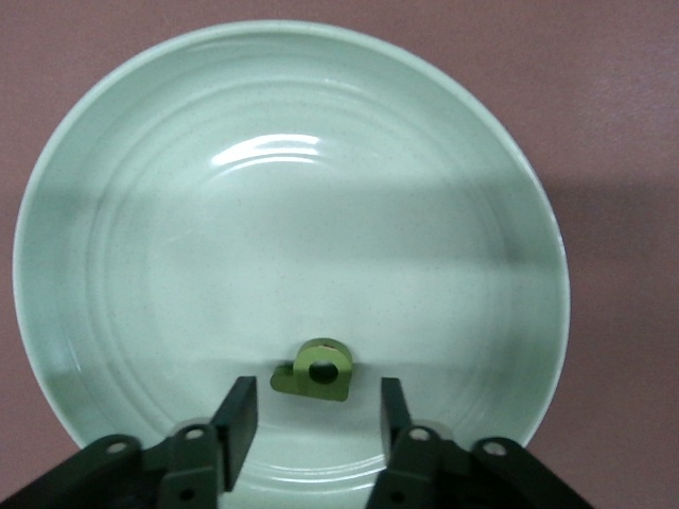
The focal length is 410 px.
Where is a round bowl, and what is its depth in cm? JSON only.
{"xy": [286, 255], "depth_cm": 16.2}
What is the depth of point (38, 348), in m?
0.157
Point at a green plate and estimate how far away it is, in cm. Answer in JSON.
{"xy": [286, 212], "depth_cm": 15.8}
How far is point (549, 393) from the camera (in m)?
0.140
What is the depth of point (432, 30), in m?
0.143
